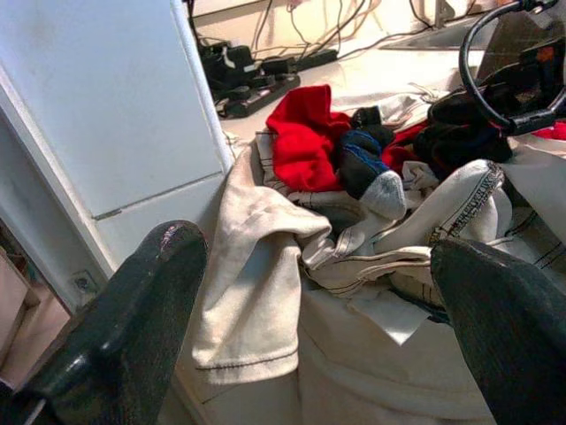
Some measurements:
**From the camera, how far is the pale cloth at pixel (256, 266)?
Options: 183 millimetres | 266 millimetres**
266 millimetres

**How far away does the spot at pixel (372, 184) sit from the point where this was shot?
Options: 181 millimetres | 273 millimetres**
273 millimetres

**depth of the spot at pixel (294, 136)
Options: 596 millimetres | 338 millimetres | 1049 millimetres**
338 millimetres

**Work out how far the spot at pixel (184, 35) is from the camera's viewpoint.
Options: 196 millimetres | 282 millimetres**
282 millimetres

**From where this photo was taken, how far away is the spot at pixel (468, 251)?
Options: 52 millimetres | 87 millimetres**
87 millimetres

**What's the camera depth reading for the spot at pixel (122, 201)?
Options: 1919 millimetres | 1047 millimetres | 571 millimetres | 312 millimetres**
312 millimetres

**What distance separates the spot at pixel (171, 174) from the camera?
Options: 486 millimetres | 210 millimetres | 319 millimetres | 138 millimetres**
319 millimetres

